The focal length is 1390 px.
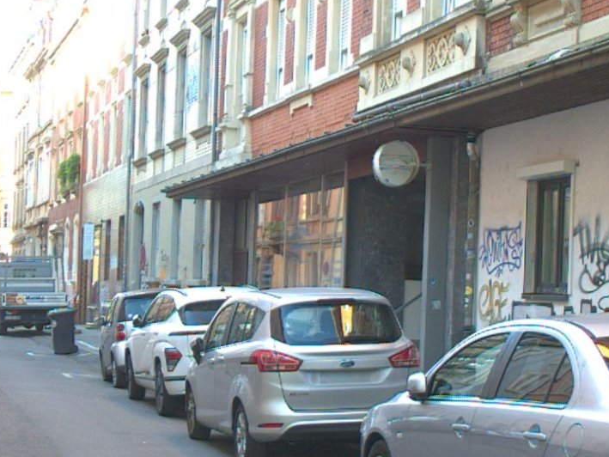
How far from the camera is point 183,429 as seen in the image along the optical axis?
16105 mm

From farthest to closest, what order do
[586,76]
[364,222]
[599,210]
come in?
1. [364,222]
2. [599,210]
3. [586,76]

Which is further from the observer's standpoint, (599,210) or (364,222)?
(364,222)

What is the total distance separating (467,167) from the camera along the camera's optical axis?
17.9m

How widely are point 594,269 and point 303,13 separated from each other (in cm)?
1247

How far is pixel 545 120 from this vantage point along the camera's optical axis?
52.4ft

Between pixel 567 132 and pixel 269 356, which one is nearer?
pixel 269 356

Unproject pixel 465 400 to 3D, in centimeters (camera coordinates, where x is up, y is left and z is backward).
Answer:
(-97, -95, -826)

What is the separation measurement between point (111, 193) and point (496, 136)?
31540 millimetres

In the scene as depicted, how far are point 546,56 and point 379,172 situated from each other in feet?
9.96

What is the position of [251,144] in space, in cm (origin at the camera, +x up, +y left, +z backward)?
(166, 112, -2895)

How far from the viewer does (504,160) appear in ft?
55.6

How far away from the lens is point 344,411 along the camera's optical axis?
12.3 metres

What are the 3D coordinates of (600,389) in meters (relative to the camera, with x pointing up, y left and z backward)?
(-0.74, -1.41, -6.72)

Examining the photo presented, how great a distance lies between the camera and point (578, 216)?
49.5ft

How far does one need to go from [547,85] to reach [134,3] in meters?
33.6

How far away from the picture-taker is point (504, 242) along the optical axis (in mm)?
16842

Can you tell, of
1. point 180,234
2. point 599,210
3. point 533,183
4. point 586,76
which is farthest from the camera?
point 180,234

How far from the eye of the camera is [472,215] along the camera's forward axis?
1773cm

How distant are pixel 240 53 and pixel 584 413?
2455cm

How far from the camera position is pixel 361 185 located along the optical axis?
70.6ft

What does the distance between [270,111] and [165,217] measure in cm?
1092
